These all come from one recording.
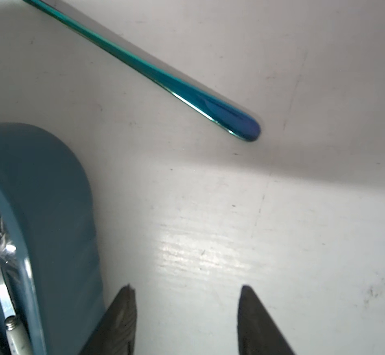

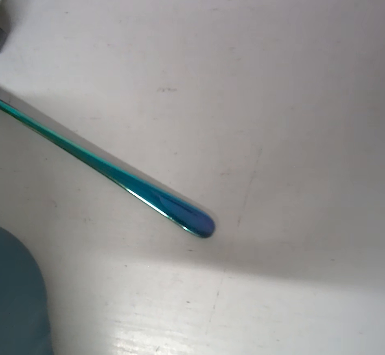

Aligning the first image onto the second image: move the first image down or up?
down
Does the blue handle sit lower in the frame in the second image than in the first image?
yes
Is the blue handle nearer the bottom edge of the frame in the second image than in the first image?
yes
